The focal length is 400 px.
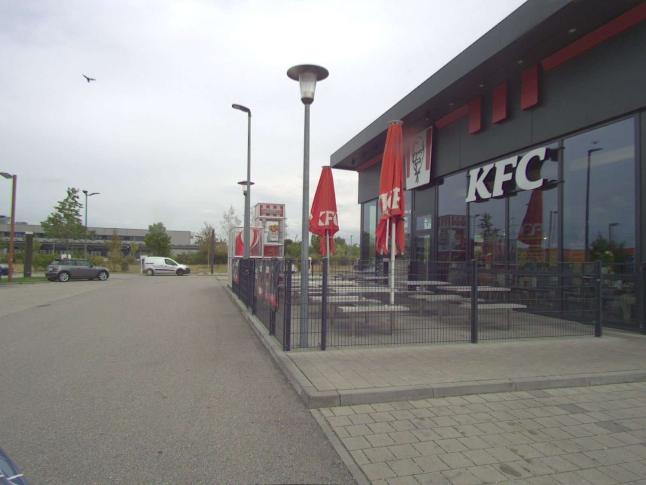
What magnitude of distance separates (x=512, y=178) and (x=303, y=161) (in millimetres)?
6996

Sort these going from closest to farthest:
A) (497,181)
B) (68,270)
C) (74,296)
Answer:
(497,181)
(74,296)
(68,270)

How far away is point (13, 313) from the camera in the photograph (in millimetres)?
10894

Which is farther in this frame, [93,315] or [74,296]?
[74,296]

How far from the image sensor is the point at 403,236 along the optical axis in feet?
28.2

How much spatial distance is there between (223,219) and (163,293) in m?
45.2

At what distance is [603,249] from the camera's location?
40.5 meters

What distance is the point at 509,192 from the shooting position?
36.2ft

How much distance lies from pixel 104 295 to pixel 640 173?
17.4 metres

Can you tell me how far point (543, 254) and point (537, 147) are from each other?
654 centimetres

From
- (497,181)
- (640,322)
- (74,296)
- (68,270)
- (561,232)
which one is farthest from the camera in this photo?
(68,270)

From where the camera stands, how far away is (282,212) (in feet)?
60.6

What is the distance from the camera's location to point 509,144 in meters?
10.9

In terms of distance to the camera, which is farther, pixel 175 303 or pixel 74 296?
pixel 74 296

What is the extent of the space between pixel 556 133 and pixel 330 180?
6.19 meters

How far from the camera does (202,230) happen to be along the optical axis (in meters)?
56.9

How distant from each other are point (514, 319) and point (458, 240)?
1238 centimetres

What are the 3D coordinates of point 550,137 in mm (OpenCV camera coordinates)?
(5292, -2383, 9669)

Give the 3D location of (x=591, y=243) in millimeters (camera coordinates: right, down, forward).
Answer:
(26486, 94, 41294)

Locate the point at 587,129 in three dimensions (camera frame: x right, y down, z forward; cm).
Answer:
(556, -231, 880)

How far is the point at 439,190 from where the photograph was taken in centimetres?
1443

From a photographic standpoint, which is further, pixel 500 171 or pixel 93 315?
pixel 500 171

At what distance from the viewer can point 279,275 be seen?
6.08 metres
